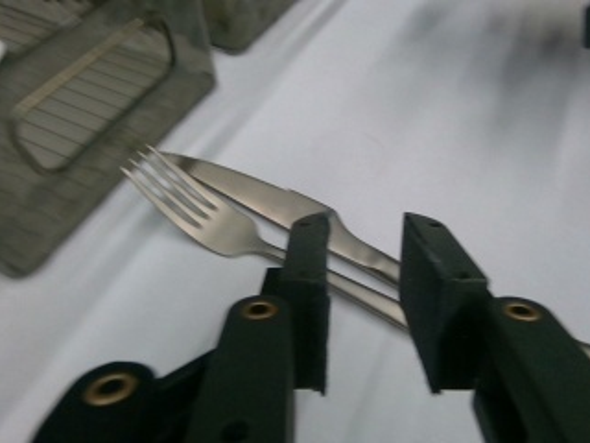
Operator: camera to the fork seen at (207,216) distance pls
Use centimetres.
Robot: 19.3
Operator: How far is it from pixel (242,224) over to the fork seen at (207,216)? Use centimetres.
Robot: 1.7
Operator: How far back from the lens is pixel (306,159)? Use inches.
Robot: 8.5
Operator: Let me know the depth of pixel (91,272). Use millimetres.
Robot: 181
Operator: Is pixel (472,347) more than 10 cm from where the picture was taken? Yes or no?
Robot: no
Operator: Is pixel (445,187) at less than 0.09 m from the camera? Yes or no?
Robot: no
